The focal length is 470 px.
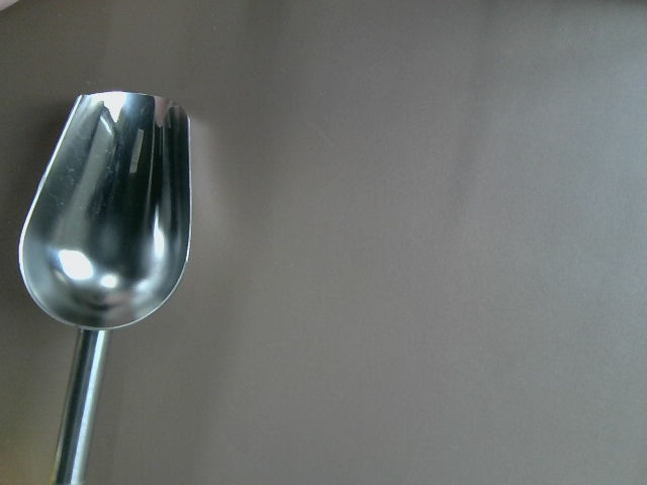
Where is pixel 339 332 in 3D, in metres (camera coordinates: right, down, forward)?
(0.010, 0.063, 0.320)

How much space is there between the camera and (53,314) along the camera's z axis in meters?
0.268

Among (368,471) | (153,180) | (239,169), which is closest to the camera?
(153,180)

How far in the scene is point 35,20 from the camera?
0.980 ft

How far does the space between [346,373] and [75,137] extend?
229 millimetres

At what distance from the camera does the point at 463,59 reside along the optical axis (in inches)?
11.96

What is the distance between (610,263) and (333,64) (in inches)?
9.03

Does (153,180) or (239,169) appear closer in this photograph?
(153,180)

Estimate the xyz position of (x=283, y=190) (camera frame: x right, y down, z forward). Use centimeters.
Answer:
(-2.7, -3.4, 31.1)

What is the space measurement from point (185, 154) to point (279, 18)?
10.7 centimetres

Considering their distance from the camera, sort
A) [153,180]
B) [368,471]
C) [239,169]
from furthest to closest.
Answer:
[368,471] > [239,169] > [153,180]

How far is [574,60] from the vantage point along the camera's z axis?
30.4 cm

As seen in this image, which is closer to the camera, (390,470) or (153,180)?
(153,180)

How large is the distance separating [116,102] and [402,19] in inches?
7.38

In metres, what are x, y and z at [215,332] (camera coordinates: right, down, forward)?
(-0.074, 0.063, 0.319)

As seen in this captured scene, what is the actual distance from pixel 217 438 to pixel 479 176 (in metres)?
0.254

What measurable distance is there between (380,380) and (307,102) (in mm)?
195

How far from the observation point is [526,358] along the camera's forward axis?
1.060ft

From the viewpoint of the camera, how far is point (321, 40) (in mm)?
302

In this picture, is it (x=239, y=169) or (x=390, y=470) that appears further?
(x=390, y=470)

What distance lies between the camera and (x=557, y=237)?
0.315 meters

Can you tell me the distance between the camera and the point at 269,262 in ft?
1.034

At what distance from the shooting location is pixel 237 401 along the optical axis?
32.4 cm
